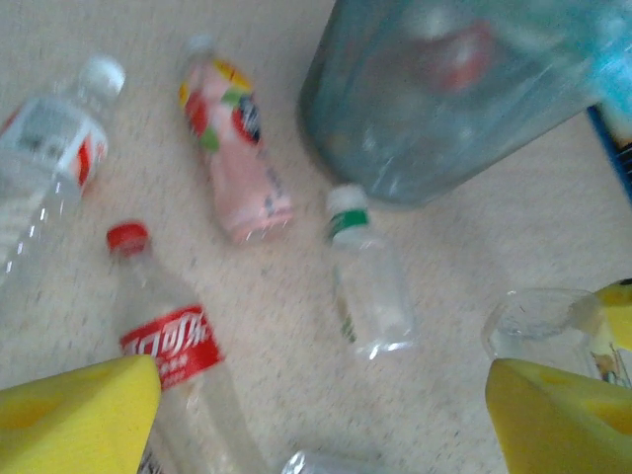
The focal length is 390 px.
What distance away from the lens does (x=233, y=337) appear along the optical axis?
1.085ft

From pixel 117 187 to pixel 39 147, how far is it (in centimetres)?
7.7

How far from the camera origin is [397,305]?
1.084 ft

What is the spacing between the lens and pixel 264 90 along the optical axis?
1.443 feet

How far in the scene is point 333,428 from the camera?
33.4 cm

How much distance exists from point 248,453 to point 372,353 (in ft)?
0.405

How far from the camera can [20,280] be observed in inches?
11.35

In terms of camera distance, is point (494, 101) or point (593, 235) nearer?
point (494, 101)

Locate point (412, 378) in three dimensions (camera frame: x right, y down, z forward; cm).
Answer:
(9.5, 14.0, 37.7)

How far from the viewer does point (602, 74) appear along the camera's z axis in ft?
0.696

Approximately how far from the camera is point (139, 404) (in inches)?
3.35

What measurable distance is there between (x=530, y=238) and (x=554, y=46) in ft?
1.215

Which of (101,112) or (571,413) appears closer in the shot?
(571,413)

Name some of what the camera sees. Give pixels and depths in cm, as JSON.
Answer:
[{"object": "bin", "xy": [444, 99], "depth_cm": 28.2}, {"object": "red-labelled bottle", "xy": [173, 341], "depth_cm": 25.5}]

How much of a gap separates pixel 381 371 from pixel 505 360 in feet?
0.989

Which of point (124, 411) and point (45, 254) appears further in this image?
point (45, 254)

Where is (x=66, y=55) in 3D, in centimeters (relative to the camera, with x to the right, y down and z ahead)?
(-24.0, -17.4, 36.6)

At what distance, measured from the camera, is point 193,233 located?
0.350m
